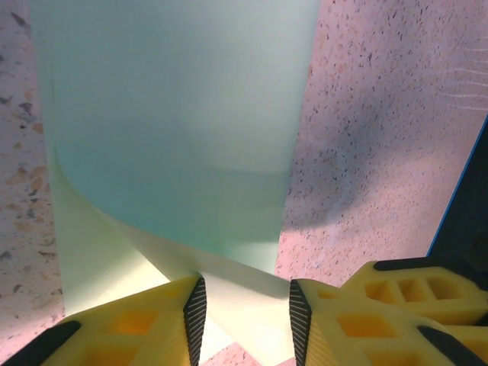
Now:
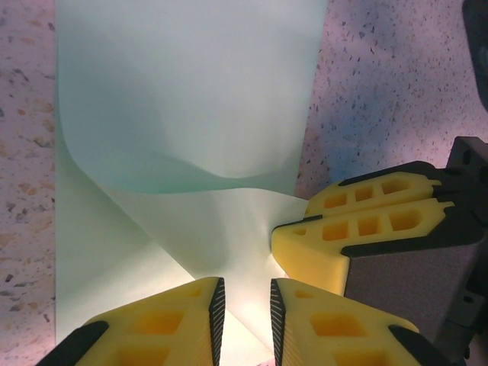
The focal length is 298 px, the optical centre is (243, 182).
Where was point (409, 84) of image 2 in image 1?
[290, 188]
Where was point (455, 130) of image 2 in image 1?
[354, 208]
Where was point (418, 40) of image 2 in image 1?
[305, 137]
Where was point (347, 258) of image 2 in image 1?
moved
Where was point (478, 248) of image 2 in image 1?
out of view
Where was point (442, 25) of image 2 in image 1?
[342, 111]
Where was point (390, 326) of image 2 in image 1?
on the gripper
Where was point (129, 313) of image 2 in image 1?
on the gripper
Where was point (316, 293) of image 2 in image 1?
on the gripper
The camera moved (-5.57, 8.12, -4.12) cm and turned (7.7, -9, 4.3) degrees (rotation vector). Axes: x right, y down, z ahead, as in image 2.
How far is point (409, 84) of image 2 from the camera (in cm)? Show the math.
In image 1: (290, 188)
Lens distortion: small
Without the rotation = (290, 188) rotated by (-7.7, 9, -4.3) degrees = (342, 224)
Shift in y = 224 − 84 = 140 px
Pixels from centre = 224 − 182 = 42 px
Depth = (focal length × move down − pixels from centre × move ahead) / shift = (298 × 8.12 − 42 × (-4.12)) / 140 = (2419.76 − (-173.04)) / 140 = 2592.8 / 140 = 18.5 cm
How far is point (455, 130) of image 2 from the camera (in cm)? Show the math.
In image 1: (354, 208)
Lens distortion: small
Without the rotation = (354, 208) rotated by (-7.7, 9, -4.3) degrees = (418, 242)
Shift in y = 242 − 130 = 112 px
Pixels from centre = 242 − 182 = 60 px
Depth = (focal length × move down − pixels from centre × move ahead) / shift = (298 × 8.12 − 60 × (-4.12)) / 112 = (2419.76 − (-247.2)) / 112 = 2666.96 / 112 = 23.8 cm
